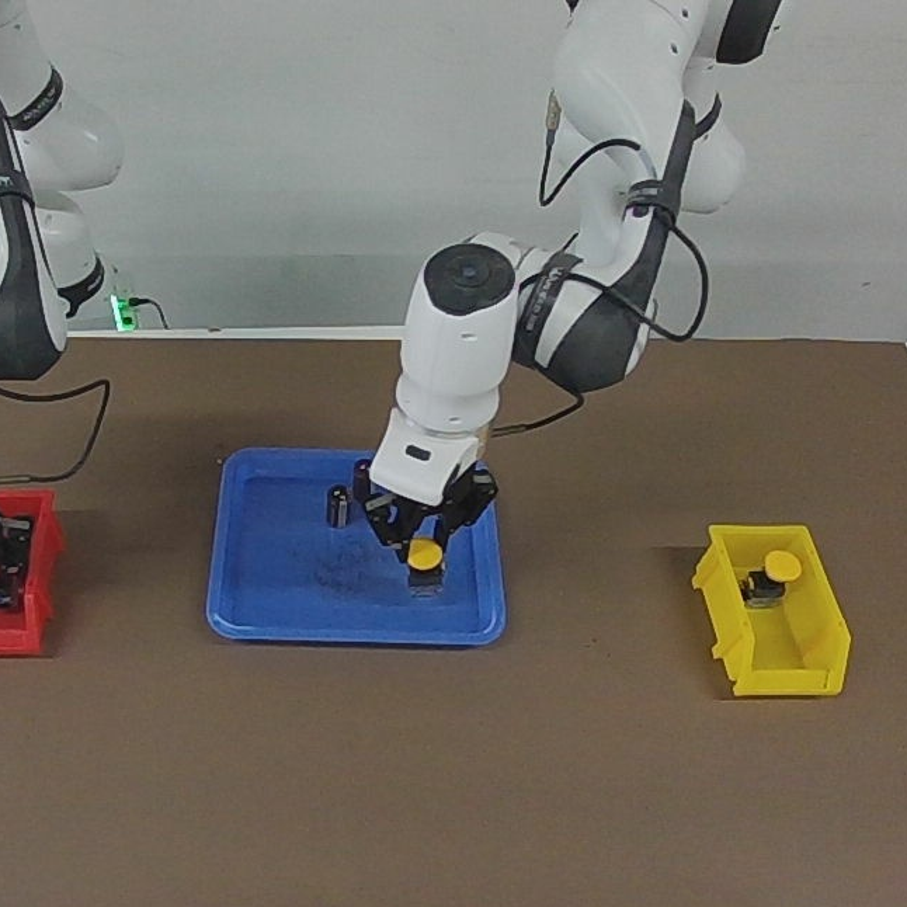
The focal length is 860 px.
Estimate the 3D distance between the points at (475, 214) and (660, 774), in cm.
130.0
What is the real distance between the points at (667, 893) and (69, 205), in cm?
112.0
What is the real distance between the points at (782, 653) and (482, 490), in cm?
41.0
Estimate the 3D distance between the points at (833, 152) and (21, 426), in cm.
165.7
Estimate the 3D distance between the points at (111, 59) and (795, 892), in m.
1.597
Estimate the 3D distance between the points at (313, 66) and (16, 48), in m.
0.714
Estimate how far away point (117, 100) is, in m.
1.587
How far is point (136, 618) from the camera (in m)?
0.977
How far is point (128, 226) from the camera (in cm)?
181.6
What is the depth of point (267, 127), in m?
1.641
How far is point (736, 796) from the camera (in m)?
0.871
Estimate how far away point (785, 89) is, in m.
1.625
